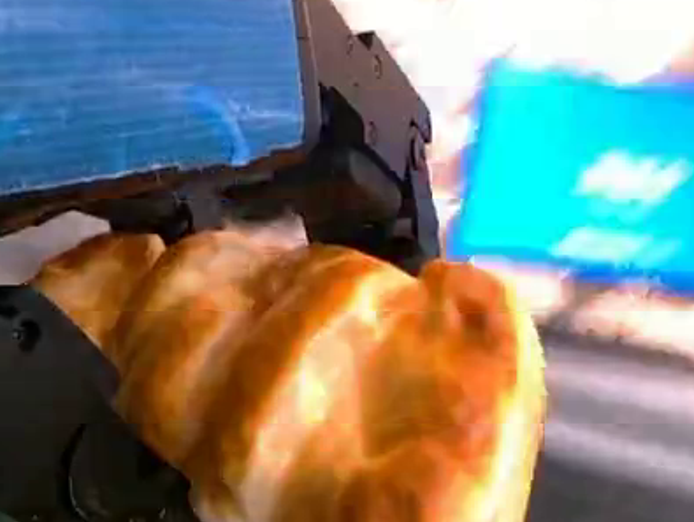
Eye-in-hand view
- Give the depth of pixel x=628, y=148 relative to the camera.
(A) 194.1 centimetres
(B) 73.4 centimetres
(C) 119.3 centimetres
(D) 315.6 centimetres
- (C)
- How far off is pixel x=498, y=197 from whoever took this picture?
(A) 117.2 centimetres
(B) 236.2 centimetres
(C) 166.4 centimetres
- (A)
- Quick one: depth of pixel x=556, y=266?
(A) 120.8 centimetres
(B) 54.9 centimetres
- (A)
